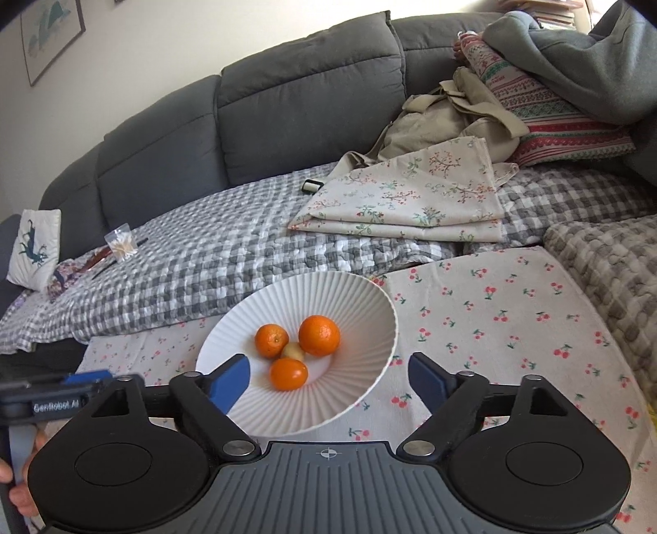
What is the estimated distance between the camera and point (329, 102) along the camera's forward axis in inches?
29.71

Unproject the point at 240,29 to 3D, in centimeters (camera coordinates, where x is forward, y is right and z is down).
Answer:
(87.1, -32.9, -89.7)

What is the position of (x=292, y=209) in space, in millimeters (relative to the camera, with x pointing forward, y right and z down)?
(554, -66, -105)

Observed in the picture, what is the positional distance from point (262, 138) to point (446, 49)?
0.607 meters

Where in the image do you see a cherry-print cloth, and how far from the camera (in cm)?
[494, 313], 28.2 cm

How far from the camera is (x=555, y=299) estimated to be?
250 mm

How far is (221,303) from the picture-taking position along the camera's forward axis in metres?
0.432

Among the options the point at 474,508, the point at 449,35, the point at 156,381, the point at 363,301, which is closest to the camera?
the point at 474,508

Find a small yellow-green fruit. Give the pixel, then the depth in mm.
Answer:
(293, 350), 305 mm

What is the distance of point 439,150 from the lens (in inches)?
18.97

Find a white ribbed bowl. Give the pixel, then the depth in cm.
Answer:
(329, 294), 35.8 cm

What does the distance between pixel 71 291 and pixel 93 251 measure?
40.5cm

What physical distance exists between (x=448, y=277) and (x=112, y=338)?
22.89 inches

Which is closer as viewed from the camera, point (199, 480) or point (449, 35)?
point (199, 480)

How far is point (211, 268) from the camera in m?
0.460

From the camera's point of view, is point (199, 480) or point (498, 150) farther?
point (498, 150)

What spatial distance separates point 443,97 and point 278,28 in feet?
2.278

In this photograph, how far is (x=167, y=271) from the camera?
19.22 inches

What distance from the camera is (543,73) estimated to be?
0.345 meters

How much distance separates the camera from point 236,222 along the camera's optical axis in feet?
1.882
